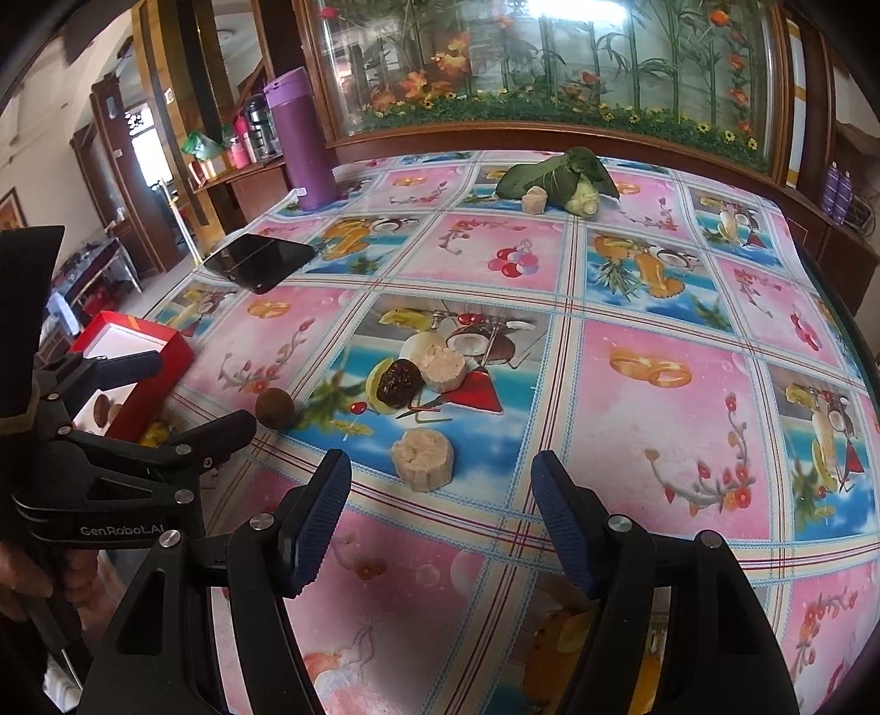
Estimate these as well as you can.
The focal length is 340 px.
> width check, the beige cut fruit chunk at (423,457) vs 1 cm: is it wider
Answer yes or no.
Yes.
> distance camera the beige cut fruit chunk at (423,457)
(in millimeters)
139
